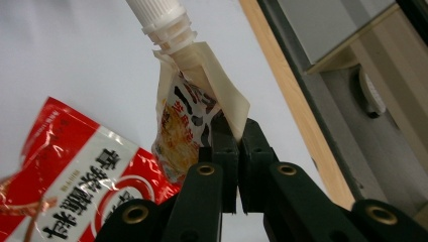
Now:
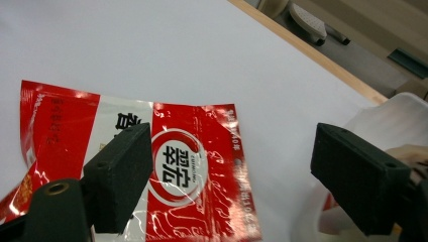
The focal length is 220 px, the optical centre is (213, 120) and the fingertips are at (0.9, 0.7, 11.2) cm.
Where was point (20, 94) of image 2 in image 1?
[43, 105]
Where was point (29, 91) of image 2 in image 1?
[50, 105]
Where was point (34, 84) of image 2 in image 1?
[56, 101]
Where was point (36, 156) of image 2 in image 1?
[23, 167]
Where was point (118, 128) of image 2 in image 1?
[97, 161]
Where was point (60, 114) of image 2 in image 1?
[59, 134]
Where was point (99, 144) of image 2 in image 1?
[74, 170]
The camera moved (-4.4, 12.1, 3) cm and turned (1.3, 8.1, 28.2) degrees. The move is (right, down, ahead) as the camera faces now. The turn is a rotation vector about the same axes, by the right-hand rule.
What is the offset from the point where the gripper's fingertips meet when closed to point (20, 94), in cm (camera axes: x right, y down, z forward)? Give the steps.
In image 1: (43, 105)
Lens distortion: small
With the camera's turn undone = (43, 105) rotated by (-1.3, -8.1, -28.2) degrees = (4, 210)
Disparity in y = 210 - 94 = 116 px
Pixels from centre = 210 - 120 = 90 px
Depth = (focal length * move down - pixels from centre * move ahead) / disparity = (220 * 12.1 - 90 * 3) / 116 = (2662 - 270) / 116 = 2392 / 116 = 20.6 cm
Right of the camera ~ -18.3 cm
Down from the camera ~ -2.5 cm
Offset = (right, down, depth) - fingertips = (-18.3, -2.5, 20.6) - (0.9, 0.7, 11.2) = (-19.2, -3.2, 9.4) cm
If I closed now, would that point be between the fingertips? no
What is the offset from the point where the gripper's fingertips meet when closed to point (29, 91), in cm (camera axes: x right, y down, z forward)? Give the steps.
In image 1: (50, 105)
Lens distortion: small
With the camera's turn undone = (50, 105) rotated by (-1.3, -8.1, -28.2) degrees = (12, 205)
Disparity in y = 205 - 91 = 114 px
Pixels from centre = 205 - 120 = 85 px
Depth = (focal length * move down - pixels from centre * move ahead) / disparity = (220 * 12.1 - 85 * 3) / 114 = (2662 - 255) / 114 = 2407 / 114 = 21.1 cm
Right of the camera ~ -17.8 cm
Down from the camera ~ -2.9 cm
Offset = (right, down, depth) - fingertips = (-17.8, -2.9, 21.1) - (0.9, 0.7, 11.2) = (-18.7, -3.6, 9.9) cm
If I closed now, would that point be between the fingertips? no
